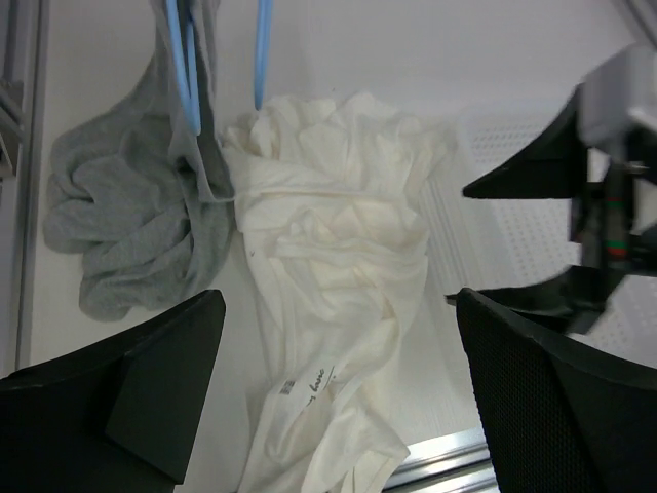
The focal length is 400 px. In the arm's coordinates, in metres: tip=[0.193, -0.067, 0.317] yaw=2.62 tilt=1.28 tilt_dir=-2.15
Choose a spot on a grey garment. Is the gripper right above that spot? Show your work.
Grey garment: pixel (140, 189)
Going straight down, the gripper lands at: (284, 372)
Gap right in the picture ≈ -0.167 m
Gap up in the picture ≈ 0.184 m
Picture right, in the arm's axes = (cos(yaw), sin(yaw)) = (cos(2.62), sin(2.62)) = (-0.867, 0.498)
Picture up, in the arm's axes = (-sin(yaw), cos(yaw)) = (-0.498, -0.867)
Move = gap right × picture right + gap up × picture up = -0.167 × (-0.867, 0.498) + 0.184 × (-0.498, -0.867) = (0.053, -0.243) m
Target = tip + move = (0.193, -0.067) + (0.053, -0.243) = (0.246, -0.310) m
Distance to move = √(0.053² + (-0.243)²) = 0.249 m
Lined up (within 0.02 m)? 0.249 ≥ 0.02, so no
